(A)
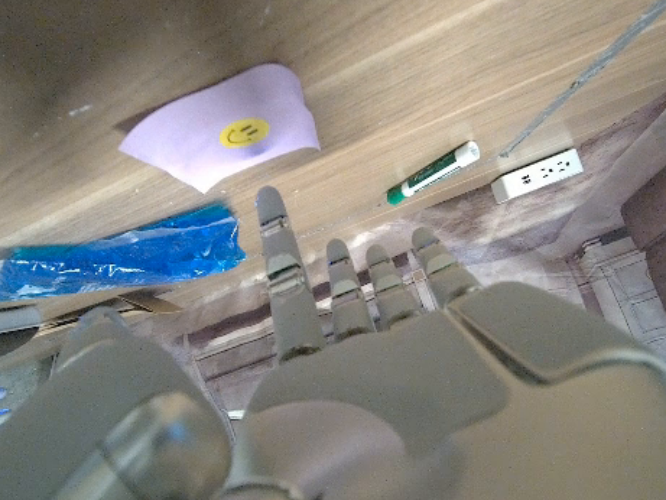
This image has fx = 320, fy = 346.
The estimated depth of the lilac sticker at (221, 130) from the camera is 0.145 m.
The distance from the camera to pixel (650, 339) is 0.608 m.
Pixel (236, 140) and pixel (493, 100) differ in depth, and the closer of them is pixel (236, 140).
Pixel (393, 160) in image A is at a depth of 0.291 m.
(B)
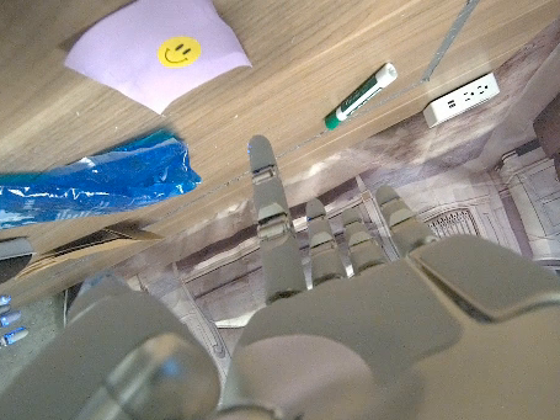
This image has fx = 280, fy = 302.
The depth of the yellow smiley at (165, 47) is 0.156 m.
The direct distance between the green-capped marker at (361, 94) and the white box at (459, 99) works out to 0.391 m.
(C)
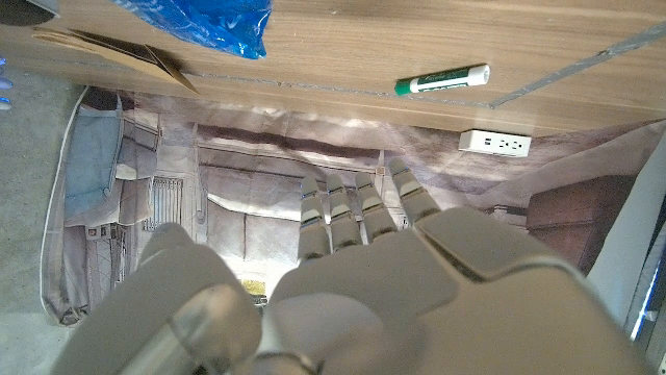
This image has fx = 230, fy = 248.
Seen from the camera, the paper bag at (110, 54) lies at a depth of 0.384 m.
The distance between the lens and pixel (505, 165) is 0.631 m.
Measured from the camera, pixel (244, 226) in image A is 0.325 m away.
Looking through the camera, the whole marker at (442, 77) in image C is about 0.284 m away.
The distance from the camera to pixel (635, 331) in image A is 0.615 m.
